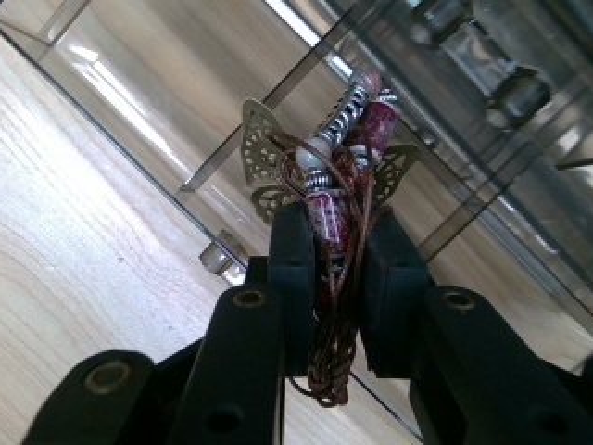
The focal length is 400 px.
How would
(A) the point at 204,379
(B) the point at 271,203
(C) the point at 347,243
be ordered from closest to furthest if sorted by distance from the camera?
1. (A) the point at 204,379
2. (C) the point at 347,243
3. (B) the point at 271,203

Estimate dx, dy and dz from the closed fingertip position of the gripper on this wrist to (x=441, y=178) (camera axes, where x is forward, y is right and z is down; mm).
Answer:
(64, 55, -26)

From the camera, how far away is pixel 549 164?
17.7 centimetres

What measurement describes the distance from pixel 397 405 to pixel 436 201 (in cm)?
9.3

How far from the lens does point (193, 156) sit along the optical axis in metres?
0.17

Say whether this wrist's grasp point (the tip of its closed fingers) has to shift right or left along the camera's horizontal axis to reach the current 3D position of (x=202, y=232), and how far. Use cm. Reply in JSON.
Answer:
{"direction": "left", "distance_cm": 5.0}

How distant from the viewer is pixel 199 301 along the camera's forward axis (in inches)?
6.92

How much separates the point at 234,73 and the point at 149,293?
10.2cm

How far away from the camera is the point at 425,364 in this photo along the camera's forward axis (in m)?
0.07

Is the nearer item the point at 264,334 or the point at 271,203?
the point at 264,334

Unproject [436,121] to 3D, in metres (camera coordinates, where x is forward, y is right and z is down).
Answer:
(0.174, 0.061, -0.044)

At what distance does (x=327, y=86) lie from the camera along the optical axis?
0.17 meters

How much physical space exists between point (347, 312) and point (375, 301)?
12mm

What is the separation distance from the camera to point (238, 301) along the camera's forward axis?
7.3 centimetres

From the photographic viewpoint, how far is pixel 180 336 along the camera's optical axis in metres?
0.18

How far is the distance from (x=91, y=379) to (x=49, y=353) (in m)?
0.15

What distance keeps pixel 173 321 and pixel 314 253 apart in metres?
0.11

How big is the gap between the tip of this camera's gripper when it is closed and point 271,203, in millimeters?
27

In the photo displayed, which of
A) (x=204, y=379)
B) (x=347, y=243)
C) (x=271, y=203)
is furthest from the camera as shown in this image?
(x=271, y=203)

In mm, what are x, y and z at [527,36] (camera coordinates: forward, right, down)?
(172, 100, -80)

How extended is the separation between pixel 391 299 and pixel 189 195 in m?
0.12

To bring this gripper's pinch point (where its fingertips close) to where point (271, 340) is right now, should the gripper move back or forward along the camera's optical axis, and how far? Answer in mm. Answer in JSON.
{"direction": "back", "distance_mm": 50}

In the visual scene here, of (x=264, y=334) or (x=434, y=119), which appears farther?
(x=434, y=119)

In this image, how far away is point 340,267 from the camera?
0.09 meters

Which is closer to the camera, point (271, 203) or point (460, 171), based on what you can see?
point (271, 203)

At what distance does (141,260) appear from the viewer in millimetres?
174

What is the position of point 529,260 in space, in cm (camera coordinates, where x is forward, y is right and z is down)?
(17.9, 10.4, 1.7)
